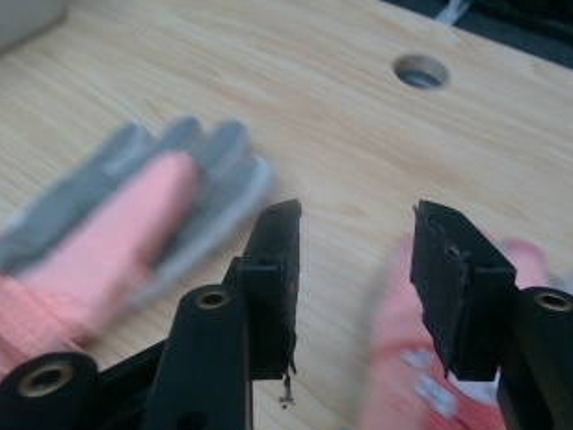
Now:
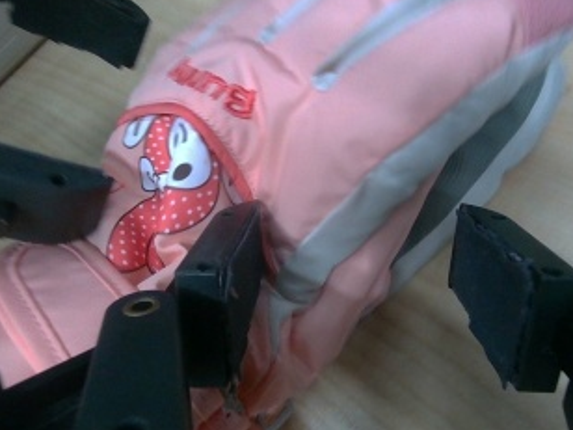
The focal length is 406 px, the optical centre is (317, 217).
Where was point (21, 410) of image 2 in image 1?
on the gripper
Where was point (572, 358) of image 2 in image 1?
on the gripper
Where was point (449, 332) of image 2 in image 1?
hidden
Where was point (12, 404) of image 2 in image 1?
on the gripper
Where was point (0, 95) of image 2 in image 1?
out of view
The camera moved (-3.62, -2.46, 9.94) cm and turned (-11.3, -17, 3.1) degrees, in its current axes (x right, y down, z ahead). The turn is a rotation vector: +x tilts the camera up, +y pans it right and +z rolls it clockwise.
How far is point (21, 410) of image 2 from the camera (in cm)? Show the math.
In image 1: it moves with the camera, so can't triangulate
Depth by eye: about 5.7 cm
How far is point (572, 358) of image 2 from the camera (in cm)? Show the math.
In image 1: it moves with the camera, so can't triangulate
Depth by eye: about 6.7 cm
